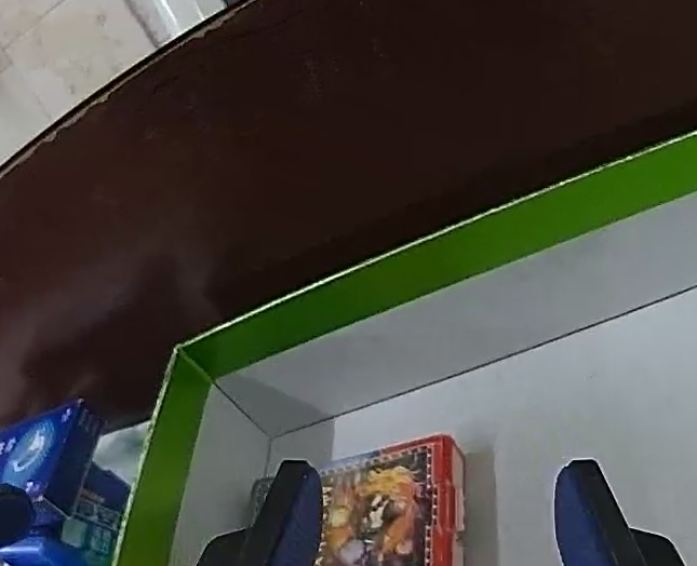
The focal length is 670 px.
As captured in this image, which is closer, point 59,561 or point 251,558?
point 251,558

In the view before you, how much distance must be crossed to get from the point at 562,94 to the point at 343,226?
94 millimetres

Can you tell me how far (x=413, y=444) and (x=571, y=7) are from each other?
158 mm

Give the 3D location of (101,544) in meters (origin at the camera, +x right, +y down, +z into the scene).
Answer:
(-0.118, 0.119, 0.277)

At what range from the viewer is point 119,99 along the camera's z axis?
0.741 feet

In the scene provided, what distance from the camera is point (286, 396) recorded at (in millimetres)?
285

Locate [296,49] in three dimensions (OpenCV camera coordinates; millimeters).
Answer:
(-18, -76, 209)

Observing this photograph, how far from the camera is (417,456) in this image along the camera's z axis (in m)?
0.228

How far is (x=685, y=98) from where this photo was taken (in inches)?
7.90

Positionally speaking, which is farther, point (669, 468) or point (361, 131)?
point (361, 131)

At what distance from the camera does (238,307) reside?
0.282m

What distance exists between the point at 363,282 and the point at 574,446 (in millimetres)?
96

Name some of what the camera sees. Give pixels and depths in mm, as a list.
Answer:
- dark wooden board (332, 171): 236 mm
- card deck box (402, 527): 210 mm

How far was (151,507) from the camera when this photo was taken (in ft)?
0.725

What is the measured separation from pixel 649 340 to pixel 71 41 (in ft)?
2.542

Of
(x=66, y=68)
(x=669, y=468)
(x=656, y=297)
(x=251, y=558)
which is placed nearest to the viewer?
(x=251, y=558)

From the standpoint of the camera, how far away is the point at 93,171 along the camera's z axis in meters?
0.246

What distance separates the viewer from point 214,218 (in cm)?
25.4
